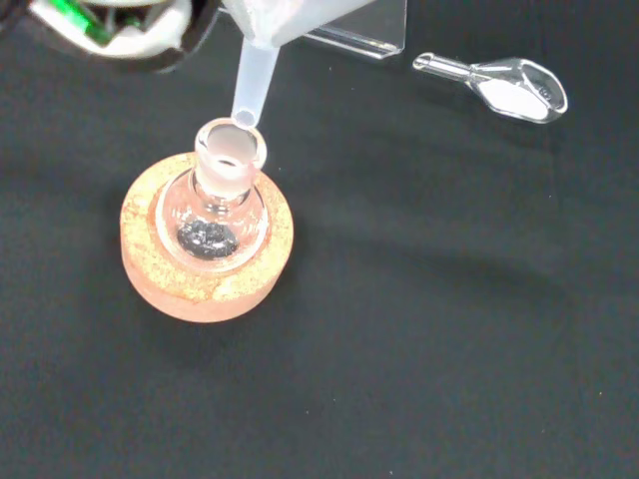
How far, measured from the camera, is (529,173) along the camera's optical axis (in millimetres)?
393

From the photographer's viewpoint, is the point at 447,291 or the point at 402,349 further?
the point at 447,291

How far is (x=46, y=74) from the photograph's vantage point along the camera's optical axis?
1.062ft

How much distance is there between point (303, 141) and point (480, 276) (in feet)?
0.421

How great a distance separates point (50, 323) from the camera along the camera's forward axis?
27.2 cm

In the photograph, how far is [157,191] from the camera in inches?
11.04

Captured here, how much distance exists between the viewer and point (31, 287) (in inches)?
10.86

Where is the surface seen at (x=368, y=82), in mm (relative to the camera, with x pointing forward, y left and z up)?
(387, -29, 100)

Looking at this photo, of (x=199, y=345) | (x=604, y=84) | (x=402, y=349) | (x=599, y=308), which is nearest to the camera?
(x=199, y=345)

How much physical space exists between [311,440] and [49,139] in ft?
0.644

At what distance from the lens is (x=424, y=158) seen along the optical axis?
1.225 feet

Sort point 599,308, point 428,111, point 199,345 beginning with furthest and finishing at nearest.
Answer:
1. point 428,111
2. point 599,308
3. point 199,345

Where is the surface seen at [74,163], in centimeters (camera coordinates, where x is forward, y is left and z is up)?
(30.7, 12.4, 3.9)

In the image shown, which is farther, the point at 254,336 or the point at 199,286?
the point at 254,336

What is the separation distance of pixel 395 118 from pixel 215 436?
0.713ft

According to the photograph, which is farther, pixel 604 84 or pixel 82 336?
pixel 604 84

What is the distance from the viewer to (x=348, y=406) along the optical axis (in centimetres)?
29.4

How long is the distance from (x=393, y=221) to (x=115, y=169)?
6.00 inches

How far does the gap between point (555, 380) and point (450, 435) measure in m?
0.073

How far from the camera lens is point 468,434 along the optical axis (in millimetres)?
306

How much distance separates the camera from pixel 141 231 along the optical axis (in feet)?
0.889

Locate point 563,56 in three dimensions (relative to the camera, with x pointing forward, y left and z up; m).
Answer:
(0.451, -0.177, 0.135)

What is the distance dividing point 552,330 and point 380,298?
103 millimetres
